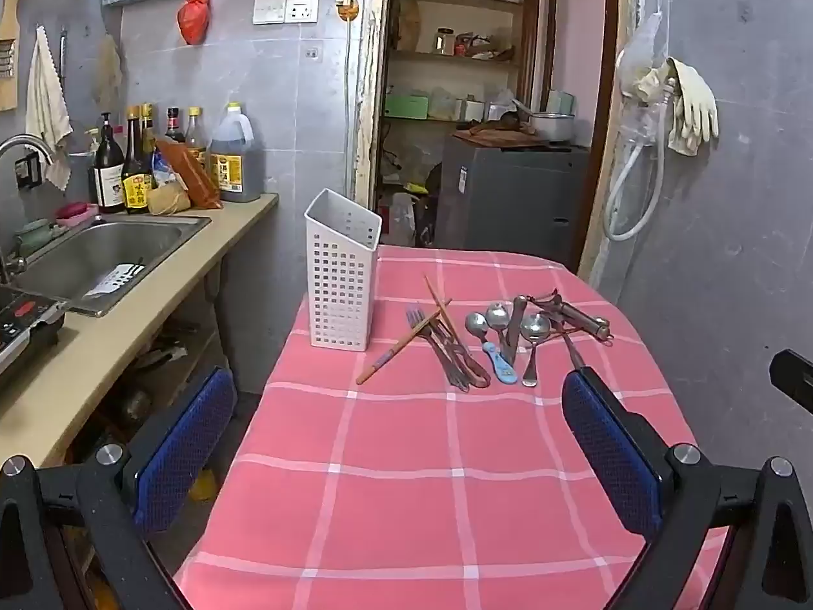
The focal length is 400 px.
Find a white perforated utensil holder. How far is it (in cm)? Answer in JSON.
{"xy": [352, 264], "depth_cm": 42.5}
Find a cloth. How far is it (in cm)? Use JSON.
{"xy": [399, 510], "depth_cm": 25.7}
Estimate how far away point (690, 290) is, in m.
0.791
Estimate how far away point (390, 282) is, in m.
0.629
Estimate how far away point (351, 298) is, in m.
0.442
